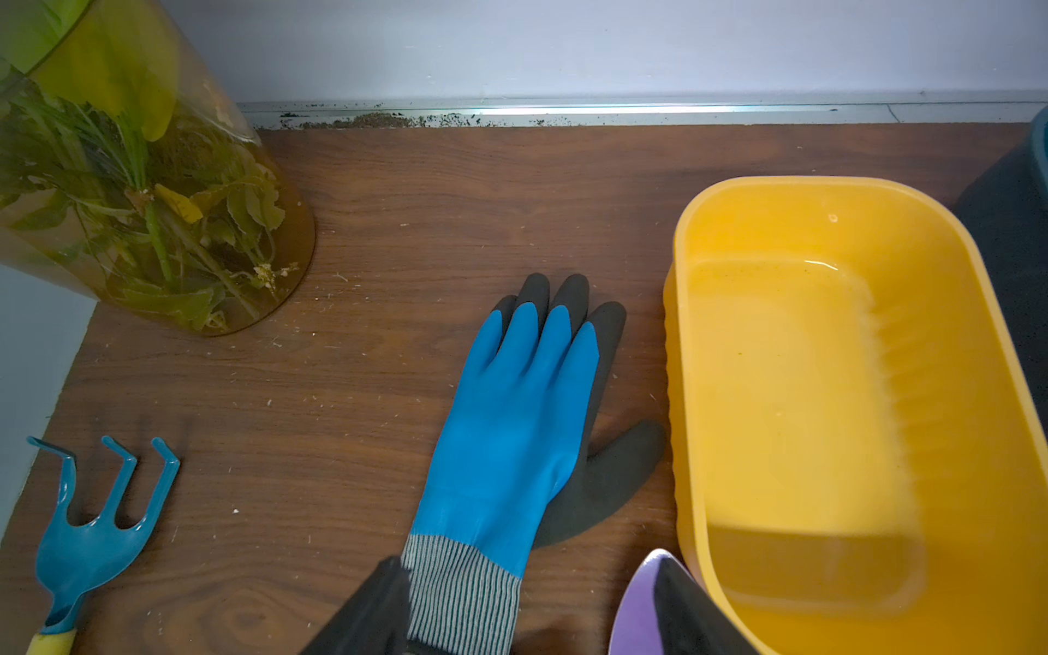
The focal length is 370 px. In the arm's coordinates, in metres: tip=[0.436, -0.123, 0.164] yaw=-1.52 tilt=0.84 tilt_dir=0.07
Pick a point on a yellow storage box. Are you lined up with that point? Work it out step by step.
Yellow storage box: pixel (683, 340)
Where the gripper would land if lowered vertically: (529, 529)
Offset right in the picture ≈ 0.084 m
Offset up in the picture ≈ 0.089 m
Picture right, in the arm's axes = (cos(yaw), sin(yaw)) = (cos(-1.52), sin(-1.52)) = (0.051, -0.999)
Picture up, in the arm's axes = (-sin(yaw), cos(yaw)) = (0.999, 0.051)
Move = offset right × picture right + offset up × picture up = 0.084 × (0.051, -0.999) + 0.089 × (0.999, 0.051) = (0.093, -0.079) m
Target = tip + move = (0.436, -0.123) + (0.093, -0.079) = (0.529, -0.202) m
Distance to move = √(0.093² + (-0.079)²) = 0.122 m
Lined up (within 0.02 m)? 0.122 ≥ 0.02, so no
